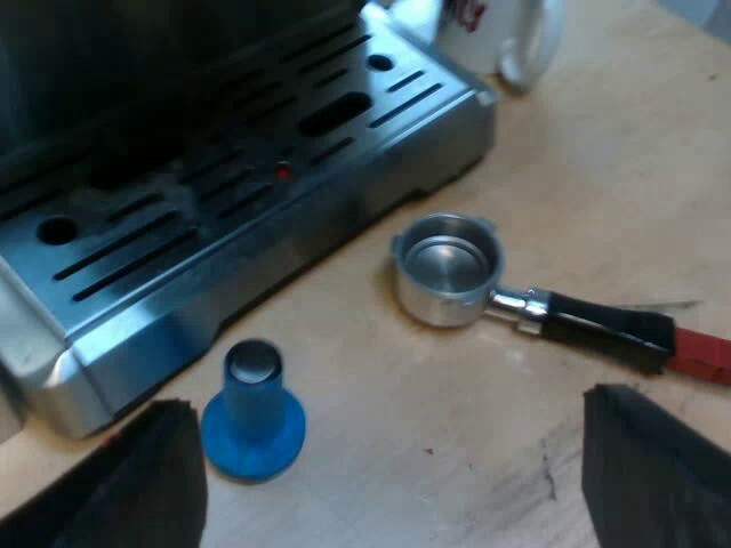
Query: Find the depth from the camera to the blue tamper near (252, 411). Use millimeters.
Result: 298 millimeters
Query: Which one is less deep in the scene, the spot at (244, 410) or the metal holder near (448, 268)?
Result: the spot at (244, 410)
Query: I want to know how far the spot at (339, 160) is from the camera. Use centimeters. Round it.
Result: 39 centimeters
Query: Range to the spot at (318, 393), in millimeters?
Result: 363 millimeters
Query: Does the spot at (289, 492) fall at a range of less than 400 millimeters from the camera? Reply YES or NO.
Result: YES
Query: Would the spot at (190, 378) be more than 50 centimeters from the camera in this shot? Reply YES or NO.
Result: NO
